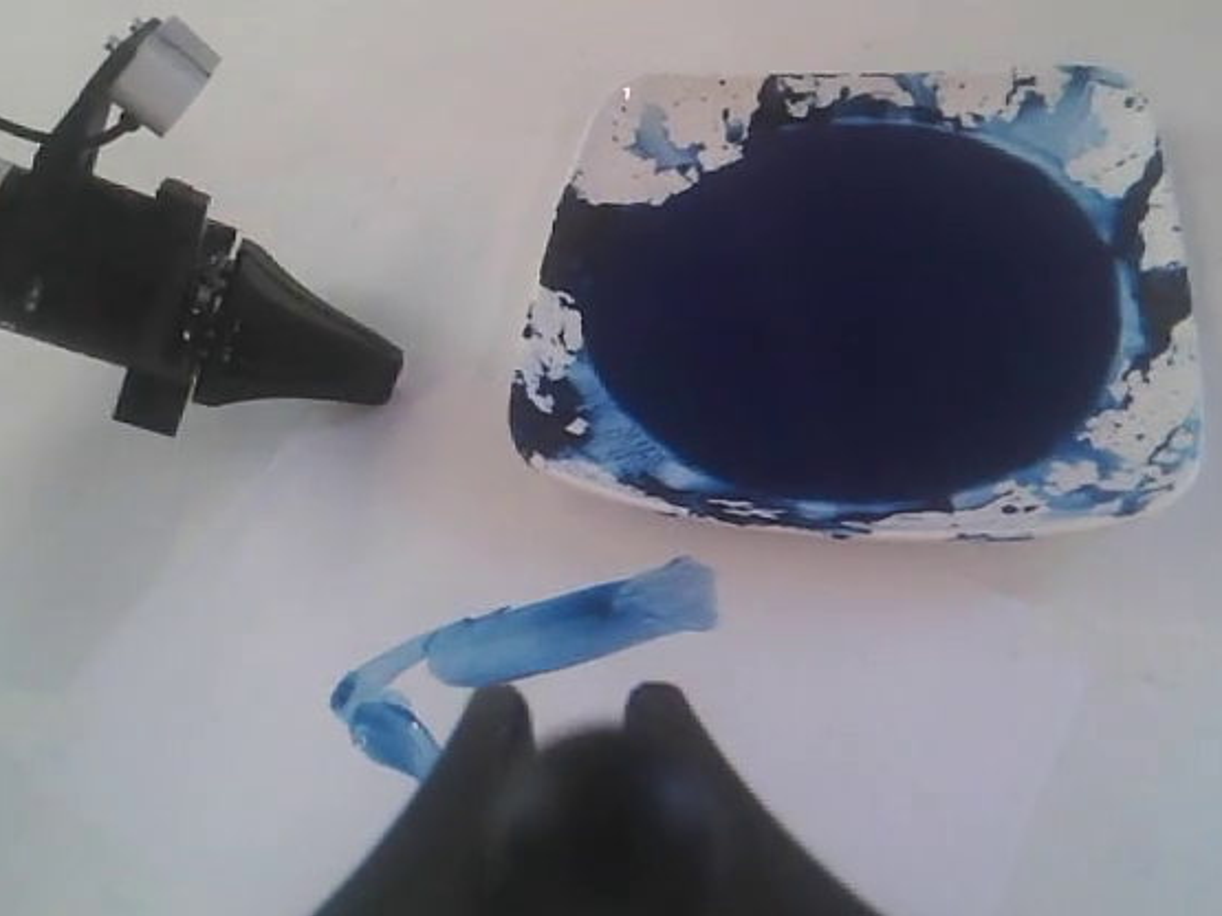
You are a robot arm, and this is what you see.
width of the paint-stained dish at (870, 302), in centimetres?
about 24.4cm
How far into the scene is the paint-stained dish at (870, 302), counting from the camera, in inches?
about 16.7in
